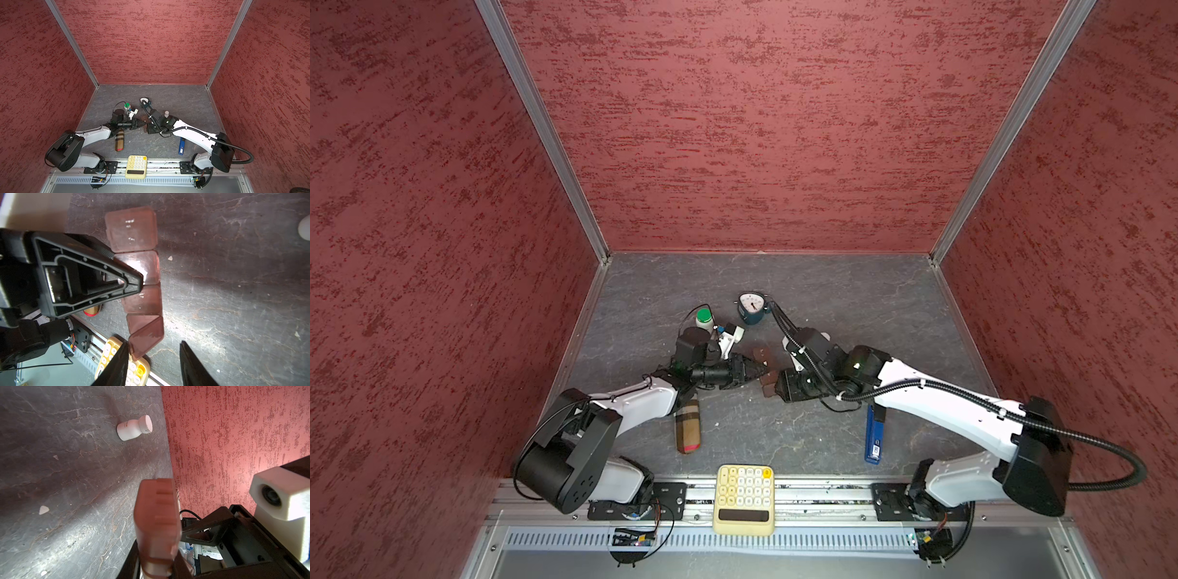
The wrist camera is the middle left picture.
[request] In the direction the fingers point, how far is the containers at column 132, row 229 ahead of the jaws? No need to be exact.
[reply] 3 centimeters
[request] You're trying to reach the containers at column 132, row 229. Move left or right?
[reply] left
